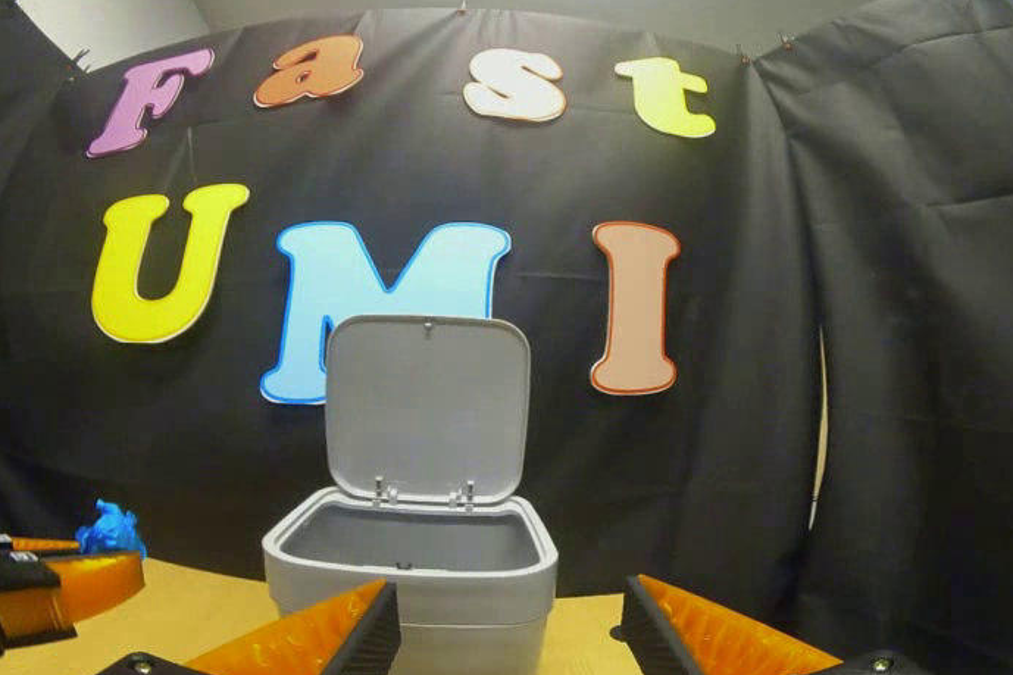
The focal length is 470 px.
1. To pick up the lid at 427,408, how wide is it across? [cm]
About 19.3 centimetres.
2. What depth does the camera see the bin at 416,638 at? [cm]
Roughly 24.7 centimetres.
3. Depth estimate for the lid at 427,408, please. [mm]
Somewhere near 429 millimetres.
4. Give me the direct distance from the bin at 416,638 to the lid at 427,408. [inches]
roughly 9.5 inches
